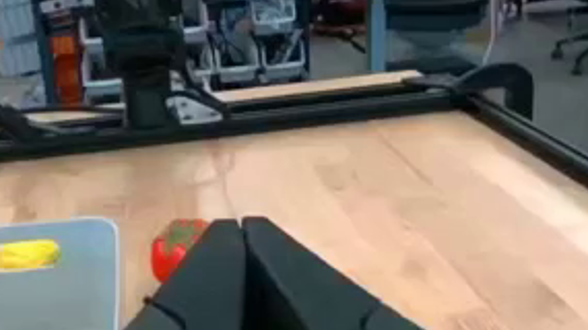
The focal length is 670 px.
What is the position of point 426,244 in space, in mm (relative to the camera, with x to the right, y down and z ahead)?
(94, 58, 525)

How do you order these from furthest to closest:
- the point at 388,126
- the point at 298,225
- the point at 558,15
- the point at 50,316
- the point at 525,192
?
the point at 558,15 → the point at 388,126 → the point at 525,192 → the point at 298,225 → the point at 50,316

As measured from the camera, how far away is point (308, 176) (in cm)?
64.4

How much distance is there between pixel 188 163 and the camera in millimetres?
678

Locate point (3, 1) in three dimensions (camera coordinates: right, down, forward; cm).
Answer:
(-115.0, -65.0, 245.6)

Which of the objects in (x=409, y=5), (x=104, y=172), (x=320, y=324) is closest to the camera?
(x=320, y=324)

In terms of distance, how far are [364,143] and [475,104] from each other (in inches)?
6.02

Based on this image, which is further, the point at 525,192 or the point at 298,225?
the point at 525,192

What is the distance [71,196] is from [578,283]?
41.6 centimetres

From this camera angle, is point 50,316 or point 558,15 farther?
point 558,15

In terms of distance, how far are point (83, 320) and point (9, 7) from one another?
7.790ft

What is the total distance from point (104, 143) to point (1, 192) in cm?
13.4

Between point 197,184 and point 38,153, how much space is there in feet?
0.665

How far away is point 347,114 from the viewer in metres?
0.782

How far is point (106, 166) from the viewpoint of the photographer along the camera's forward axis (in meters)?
0.676

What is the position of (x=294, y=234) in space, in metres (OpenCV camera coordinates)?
(-0.003, 0.054, 0.542)

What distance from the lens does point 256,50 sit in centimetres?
233.6

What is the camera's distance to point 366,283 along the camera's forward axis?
0.478m

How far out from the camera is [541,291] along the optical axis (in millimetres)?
470

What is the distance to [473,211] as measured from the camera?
0.574 metres

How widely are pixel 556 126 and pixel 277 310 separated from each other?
329.9cm

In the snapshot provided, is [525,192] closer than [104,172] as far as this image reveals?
Yes

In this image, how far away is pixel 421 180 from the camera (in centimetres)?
63.0
